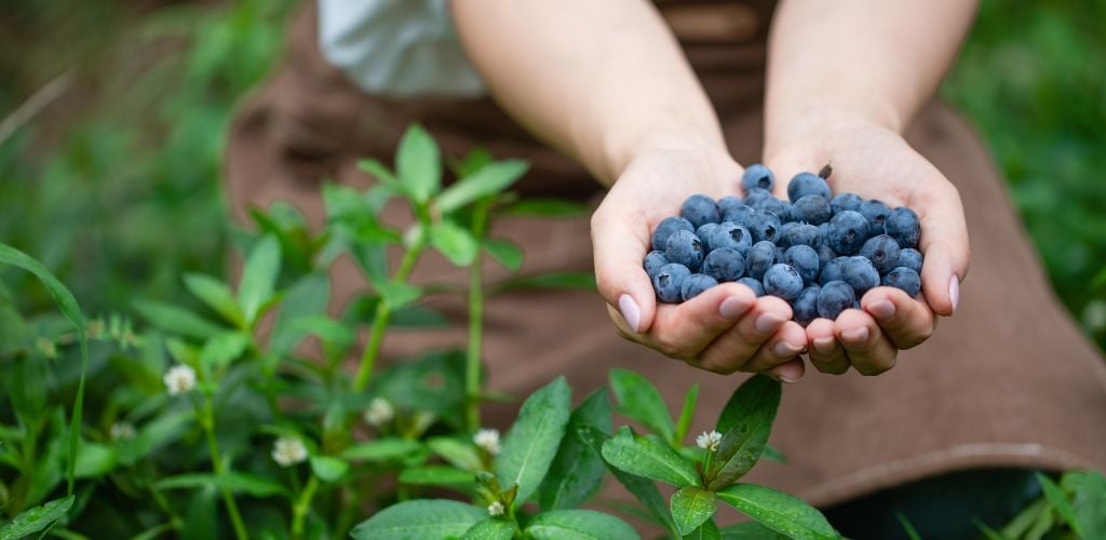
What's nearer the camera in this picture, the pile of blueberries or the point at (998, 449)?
The pile of blueberries
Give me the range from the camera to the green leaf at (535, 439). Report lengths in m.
Approx. 0.667 meters
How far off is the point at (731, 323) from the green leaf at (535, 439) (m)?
Approx. 0.106 meters
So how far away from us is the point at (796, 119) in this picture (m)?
Approx. 0.771 meters
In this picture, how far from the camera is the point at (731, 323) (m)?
Approx. 0.617 meters
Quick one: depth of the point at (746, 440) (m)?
Approx. 0.637 meters
